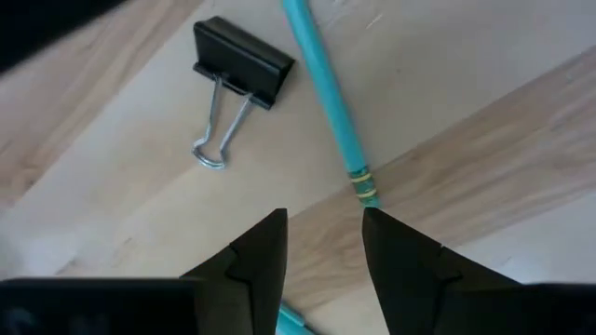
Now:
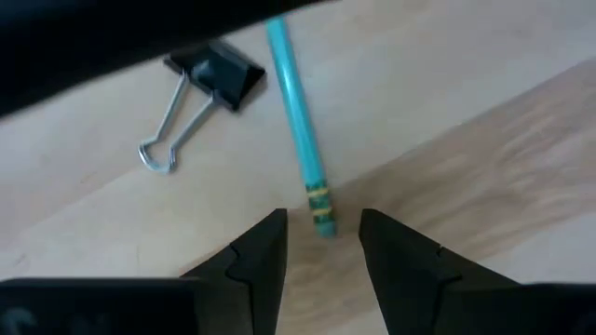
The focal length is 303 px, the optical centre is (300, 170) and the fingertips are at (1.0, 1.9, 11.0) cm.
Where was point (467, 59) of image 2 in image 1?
out of view
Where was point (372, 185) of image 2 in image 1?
[415, 161]
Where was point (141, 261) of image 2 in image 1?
[213, 246]
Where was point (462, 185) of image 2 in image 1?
[511, 152]
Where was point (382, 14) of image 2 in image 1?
out of view
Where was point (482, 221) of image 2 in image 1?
[533, 182]
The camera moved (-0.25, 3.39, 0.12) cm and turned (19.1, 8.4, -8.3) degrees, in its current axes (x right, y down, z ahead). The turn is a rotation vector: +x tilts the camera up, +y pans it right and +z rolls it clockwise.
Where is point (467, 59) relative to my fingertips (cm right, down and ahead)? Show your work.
Same point in image 1: out of view, so can't triangulate
Depth: about 10.7 cm
Right of the camera = (x - centre x) * depth / focal length = (467 - 300) * 10.7 / 303 = 5.9 cm
Down from the camera = (y - centre y) * depth / focal length = (59 - 170) * 10.7 / 303 = -3.9 cm
Offset = (right, down, depth) - fingertips = (5.9, -3.9, 10.7) - (1.0, 1.9, 11.0) = (4.9, -5.8, -0.3) cm
Would the fingertips close on that exact spot? no
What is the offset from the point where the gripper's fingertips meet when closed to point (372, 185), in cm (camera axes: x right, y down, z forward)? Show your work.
Same point in image 1: (415, 161)
Lens distortion: small
Without the rotation = (415, 161) rotated by (-19.1, -8.4, 8.3) degrees = (364, 277)
Parallax in y = 277 - 185 = 92 px
Pixels from centre = 277 - 170 = 107 px
Depth = (focal length * move down - pixels from centre * move ahead) / parallax = (303 * 3.39 - 107 * 0.12) / 92 = (1027.17 - 12.84) / 92 = 1014.33 / 92 = 11.0 cm
Right of the camera = (x - centre x) * depth / focal length = (372 - 300) * 11.0 / 303 = 2.6 cm
Down from the camera = (y - centre y) * depth / focal length = (185 - 170) * 11.0 / 303 = 0.5 cm
Offset = (right, down, depth) - fingertips = (2.6, 0.5, 11.0) - (1.0, 1.9, 11.0) = (1.6, -1.4, 0.0) cm
Would the fingertips close on that exact spot? maybe
